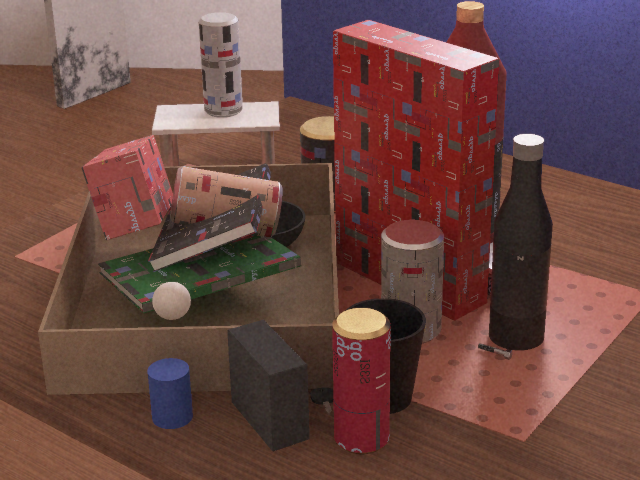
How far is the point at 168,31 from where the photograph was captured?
14.509ft

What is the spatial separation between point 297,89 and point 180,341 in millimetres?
841

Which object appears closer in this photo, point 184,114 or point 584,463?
point 584,463

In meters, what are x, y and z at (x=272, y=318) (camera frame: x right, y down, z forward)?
(-0.053, 0.088, 1.398)

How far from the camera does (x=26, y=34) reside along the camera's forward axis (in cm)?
449.0

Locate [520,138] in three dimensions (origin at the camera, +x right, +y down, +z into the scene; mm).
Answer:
(202, -102, 1259)

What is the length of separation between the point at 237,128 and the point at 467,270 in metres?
0.445

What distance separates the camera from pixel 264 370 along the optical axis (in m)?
1.156

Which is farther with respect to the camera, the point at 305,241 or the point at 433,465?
the point at 305,241

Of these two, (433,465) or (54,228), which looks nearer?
(433,465)

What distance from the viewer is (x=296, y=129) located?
1901 millimetres

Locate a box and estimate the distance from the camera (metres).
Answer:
[414, 151], 1.348 metres

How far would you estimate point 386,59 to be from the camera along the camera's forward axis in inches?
52.50

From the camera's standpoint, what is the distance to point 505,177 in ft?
5.681

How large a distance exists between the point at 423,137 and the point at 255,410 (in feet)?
1.140

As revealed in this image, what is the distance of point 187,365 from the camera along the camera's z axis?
1221 millimetres

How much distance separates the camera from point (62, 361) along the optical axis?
1260 millimetres

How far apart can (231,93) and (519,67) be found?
401 millimetres
